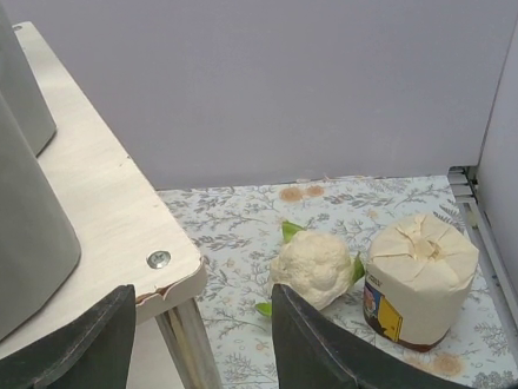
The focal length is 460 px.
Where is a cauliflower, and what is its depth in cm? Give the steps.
Location: (312, 265)
Opposite edges: (277, 257), (354, 281)
Size in the image = √((354 − 277)² + (281 − 257)²) = 81 px
Actual size ≈ 9.7 cm
Depth = focal length × actual size / size in the image = 460 × 9.7 / 81 = 55.1 cm
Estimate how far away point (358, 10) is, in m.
0.618
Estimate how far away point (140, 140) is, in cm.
80.0
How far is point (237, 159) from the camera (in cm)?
80.1
